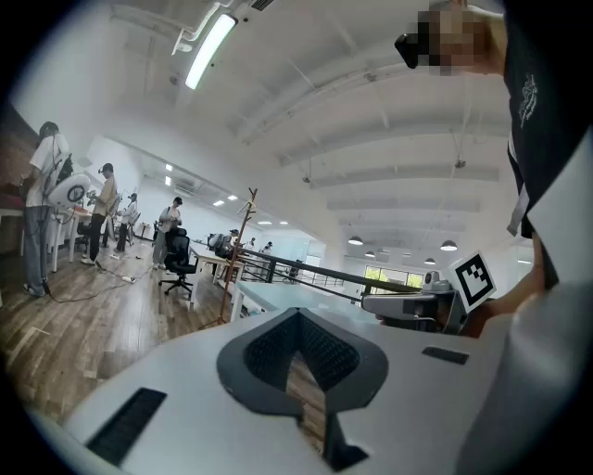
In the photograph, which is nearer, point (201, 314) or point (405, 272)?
point (201, 314)

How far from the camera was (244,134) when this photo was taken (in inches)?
108.83

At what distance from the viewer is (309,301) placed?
3.493ft

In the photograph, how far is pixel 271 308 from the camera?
76.6 centimetres

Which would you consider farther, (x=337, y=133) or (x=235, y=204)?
(x=235, y=204)

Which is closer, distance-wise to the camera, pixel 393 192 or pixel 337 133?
pixel 337 133

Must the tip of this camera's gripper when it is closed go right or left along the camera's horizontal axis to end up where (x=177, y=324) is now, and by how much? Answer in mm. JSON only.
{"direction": "left", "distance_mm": 1325}

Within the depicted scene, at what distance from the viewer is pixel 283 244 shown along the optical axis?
631.9 centimetres

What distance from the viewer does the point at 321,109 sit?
2.069 m

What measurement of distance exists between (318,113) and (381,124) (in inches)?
49.34

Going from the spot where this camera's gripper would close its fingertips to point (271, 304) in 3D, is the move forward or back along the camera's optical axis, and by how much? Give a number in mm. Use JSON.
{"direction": "forward", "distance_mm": 680}

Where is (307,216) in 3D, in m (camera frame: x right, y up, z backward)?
(0.426, 0.815, -5.437)

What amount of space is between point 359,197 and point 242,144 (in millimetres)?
4262

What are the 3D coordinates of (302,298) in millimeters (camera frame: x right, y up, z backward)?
(53, -514, -1125)

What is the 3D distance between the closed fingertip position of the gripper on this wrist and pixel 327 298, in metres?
1.385

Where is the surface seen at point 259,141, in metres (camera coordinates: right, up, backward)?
(-0.935, 2.471, -3.140)

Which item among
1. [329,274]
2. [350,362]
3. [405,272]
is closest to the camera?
[350,362]

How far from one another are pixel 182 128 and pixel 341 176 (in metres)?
4.427

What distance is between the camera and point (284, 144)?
3.186 m

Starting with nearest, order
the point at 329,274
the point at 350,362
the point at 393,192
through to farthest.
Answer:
the point at 350,362
the point at 329,274
the point at 393,192

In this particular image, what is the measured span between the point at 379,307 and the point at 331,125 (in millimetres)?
3378

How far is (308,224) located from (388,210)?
3.161 meters

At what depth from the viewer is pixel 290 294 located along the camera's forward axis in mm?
1156

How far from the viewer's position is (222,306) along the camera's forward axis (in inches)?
51.79

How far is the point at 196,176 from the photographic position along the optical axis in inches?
99.47

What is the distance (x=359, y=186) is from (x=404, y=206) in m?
1.780

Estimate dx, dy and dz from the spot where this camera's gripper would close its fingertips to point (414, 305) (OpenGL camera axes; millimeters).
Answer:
(132, -28, -17)
